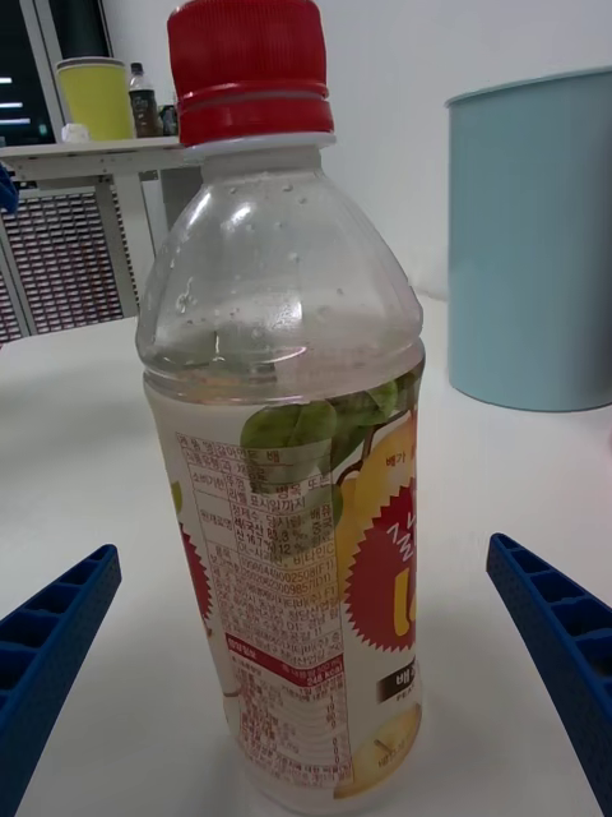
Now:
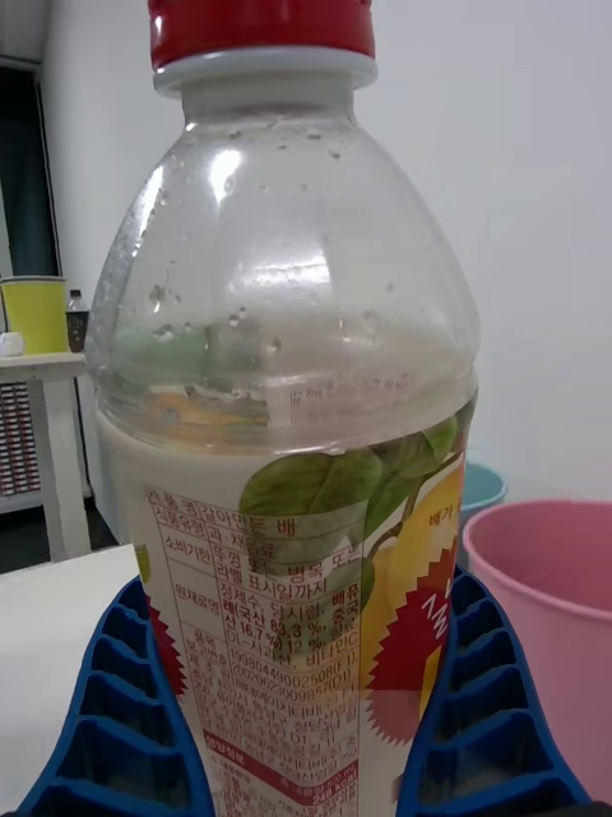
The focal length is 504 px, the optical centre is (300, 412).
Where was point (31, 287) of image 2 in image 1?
[88, 70]
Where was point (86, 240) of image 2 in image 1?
[140, 27]
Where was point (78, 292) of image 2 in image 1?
[139, 67]
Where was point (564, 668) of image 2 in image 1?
out of view
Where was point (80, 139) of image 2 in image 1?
out of view
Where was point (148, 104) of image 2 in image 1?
out of view
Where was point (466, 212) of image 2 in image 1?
out of view
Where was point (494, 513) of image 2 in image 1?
out of view
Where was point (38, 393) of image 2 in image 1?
[110, 194]
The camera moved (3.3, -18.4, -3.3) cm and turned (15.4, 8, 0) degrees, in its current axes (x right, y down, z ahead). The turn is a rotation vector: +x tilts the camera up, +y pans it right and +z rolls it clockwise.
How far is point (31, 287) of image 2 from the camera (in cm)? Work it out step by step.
In image 1: (88, 70)
Lens distortion: too large to triangulate
Depth by eye ≈ 153.3 cm
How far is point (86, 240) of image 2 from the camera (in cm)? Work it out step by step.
In image 1: (140, 27)
Lens distortion: too large to triangulate
Depth by eye ≈ 210.9 cm
